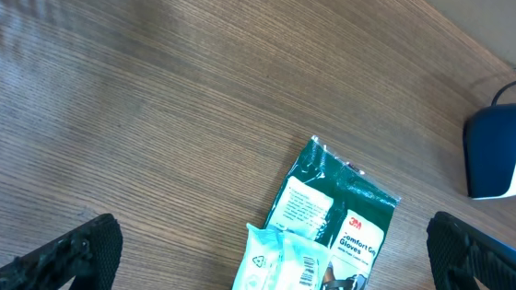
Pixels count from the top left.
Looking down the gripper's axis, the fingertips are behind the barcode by 0.103 metres.
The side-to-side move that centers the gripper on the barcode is 0.028 metres to the right.
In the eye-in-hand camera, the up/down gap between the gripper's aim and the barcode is 0.158 metres down.
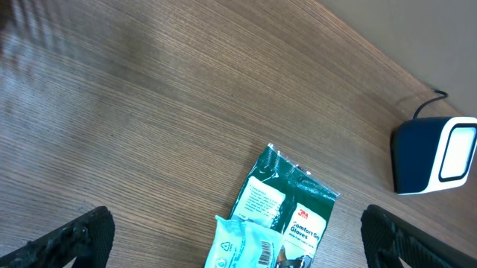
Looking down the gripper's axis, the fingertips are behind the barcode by 0.103 metres.
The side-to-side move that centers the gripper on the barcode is 0.030 metres to the right.
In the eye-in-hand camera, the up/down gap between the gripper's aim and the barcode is 0.158 metres down.
